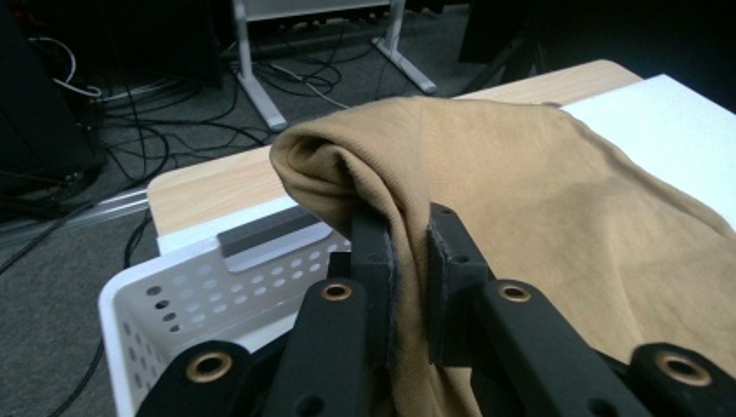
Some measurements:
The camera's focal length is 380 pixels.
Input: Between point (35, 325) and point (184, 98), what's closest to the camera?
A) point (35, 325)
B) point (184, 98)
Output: A) point (35, 325)
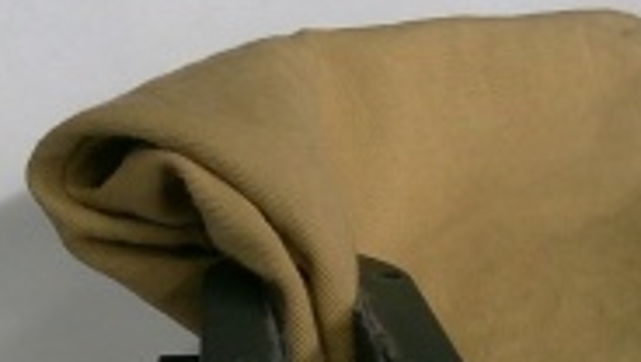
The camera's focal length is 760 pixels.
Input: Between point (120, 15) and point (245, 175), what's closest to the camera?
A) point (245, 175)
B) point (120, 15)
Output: A) point (245, 175)
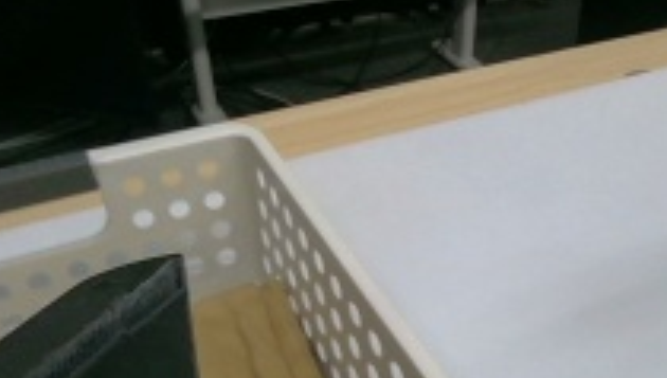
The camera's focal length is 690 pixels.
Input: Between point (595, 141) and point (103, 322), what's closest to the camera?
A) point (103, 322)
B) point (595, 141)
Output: A) point (103, 322)
